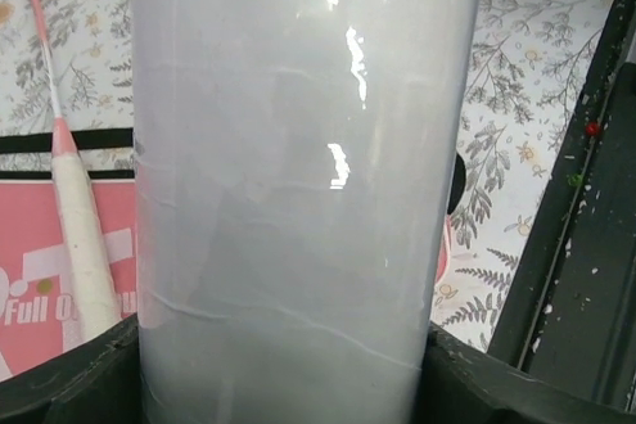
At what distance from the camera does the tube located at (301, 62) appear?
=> 7.2 cm.
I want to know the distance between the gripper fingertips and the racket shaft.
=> 21.7 cm.
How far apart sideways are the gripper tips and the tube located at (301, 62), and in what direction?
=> 0.4 cm right.
